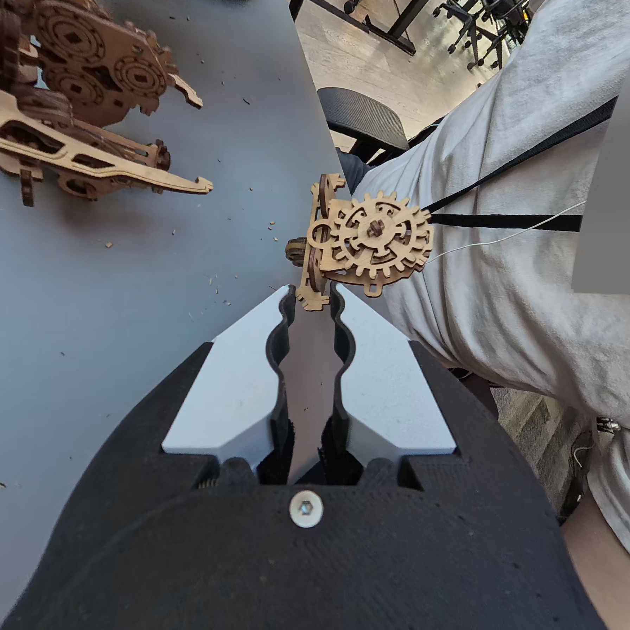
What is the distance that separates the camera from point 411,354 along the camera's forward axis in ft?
0.29

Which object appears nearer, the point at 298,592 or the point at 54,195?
the point at 298,592

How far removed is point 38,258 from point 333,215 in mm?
130

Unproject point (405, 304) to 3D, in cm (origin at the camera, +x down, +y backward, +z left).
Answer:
(-1.3, -32.7, -10.5)

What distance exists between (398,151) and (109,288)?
0.61m

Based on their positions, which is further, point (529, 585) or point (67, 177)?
point (67, 177)

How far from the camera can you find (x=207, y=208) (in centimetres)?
16.9

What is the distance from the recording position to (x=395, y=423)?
0.07m

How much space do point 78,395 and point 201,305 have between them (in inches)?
2.51

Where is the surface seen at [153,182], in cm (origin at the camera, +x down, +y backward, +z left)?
(-5.7, -12.0, 6.9)

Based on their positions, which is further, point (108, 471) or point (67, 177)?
point (67, 177)

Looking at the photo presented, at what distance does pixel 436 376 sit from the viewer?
0.08 metres

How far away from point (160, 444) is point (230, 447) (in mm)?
16

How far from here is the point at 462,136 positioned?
0.897 feet

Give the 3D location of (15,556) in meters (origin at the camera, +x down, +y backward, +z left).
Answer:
(0.083, -0.099, 0.103)

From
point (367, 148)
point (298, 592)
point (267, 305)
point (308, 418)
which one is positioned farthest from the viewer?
point (367, 148)

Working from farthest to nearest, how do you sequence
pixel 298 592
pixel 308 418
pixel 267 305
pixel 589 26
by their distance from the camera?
pixel 589 26 → pixel 308 418 → pixel 267 305 → pixel 298 592

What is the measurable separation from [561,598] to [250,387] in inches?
2.74

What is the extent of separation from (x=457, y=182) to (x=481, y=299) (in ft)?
0.37

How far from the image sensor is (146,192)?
0.15 metres

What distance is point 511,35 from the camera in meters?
2.89

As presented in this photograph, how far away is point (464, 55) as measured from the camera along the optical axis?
296.6cm

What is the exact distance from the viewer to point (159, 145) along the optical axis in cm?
13.7
